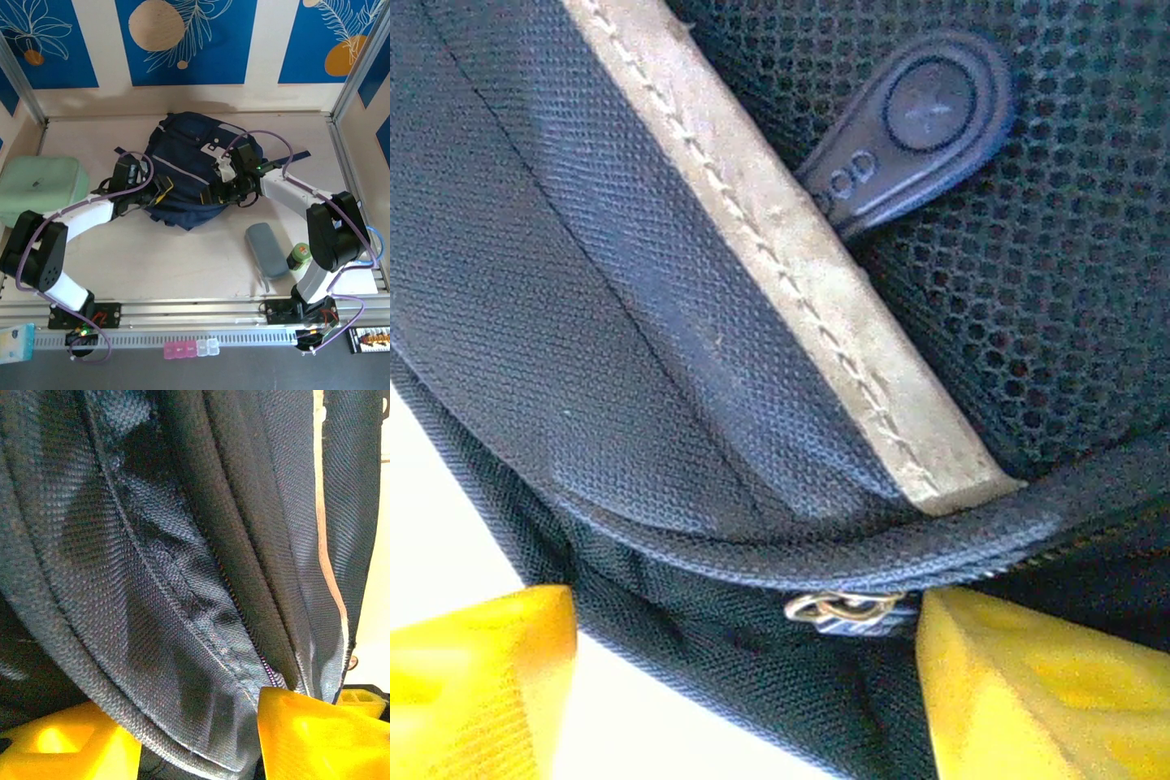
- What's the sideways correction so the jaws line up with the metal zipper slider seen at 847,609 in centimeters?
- Right: 1.3 cm.
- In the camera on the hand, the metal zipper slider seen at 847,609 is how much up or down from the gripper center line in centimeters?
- Up: 0.7 cm.
